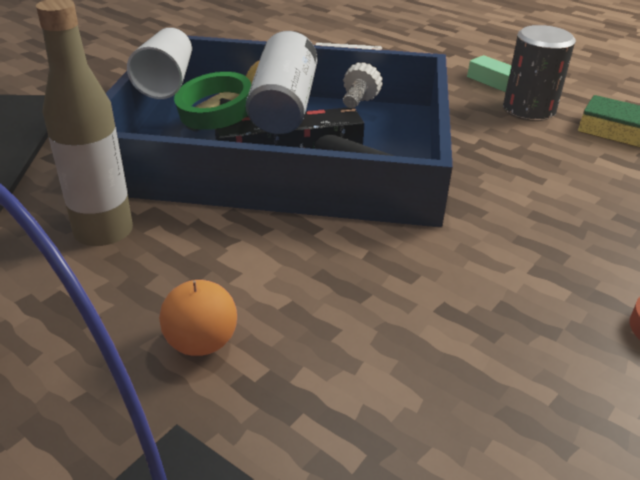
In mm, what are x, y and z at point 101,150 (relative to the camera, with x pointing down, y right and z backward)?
(-83, -202, -609)

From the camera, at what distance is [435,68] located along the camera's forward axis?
89.9 centimetres

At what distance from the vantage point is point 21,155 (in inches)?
30.68

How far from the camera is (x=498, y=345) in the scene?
570 millimetres

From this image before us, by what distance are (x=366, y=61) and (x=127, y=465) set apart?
62.9 centimetres

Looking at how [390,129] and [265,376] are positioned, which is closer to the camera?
[265,376]

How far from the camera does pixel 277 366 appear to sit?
54.4 centimetres

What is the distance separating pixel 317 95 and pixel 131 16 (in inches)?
18.56

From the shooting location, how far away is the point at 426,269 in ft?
2.130

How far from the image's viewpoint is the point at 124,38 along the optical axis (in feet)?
3.663

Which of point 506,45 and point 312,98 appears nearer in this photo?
point 312,98

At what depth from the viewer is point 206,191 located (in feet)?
2.352

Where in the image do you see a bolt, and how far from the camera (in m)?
[361, 84], 0.840 m

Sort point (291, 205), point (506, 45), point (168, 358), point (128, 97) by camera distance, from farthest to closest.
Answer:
point (506, 45), point (128, 97), point (291, 205), point (168, 358)

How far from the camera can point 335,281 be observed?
2.072ft

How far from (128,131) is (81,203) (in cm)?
21.4

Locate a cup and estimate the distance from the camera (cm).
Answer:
(159,67), 85.4 cm

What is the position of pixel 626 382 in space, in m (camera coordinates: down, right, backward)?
(0.117, 0.251, -0.540)

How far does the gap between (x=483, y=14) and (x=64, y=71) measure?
3.019ft
